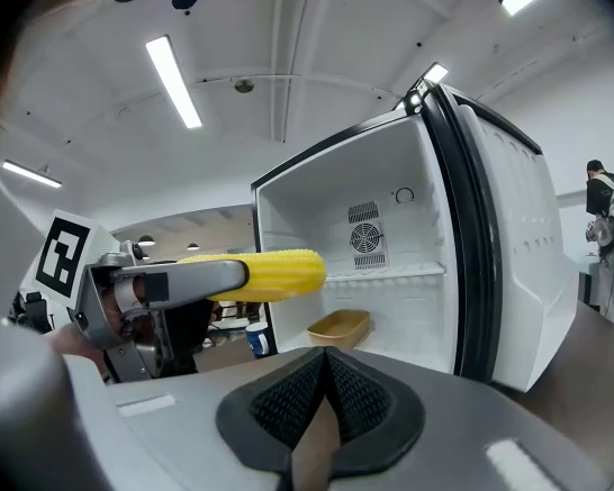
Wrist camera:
The camera depth at the point at x=238, y=297 is 14.5cm.
The estimated depth of the point at x=331, y=182 from the camera is 42.0cm.
The point at x=351, y=414 lies at roughly 6.6cm from the camera.
Looking through the camera, the point at x=258, y=278 is about 14.6cm away.
The point at x=460, y=182 is at a depth of 14.8cm.
Of the point at x=325, y=193 and the point at x=273, y=158, the camera is farther from the point at x=273, y=158.
The point at x=460, y=182 lies at a distance from the point at x=273, y=158 of about 360.9cm.
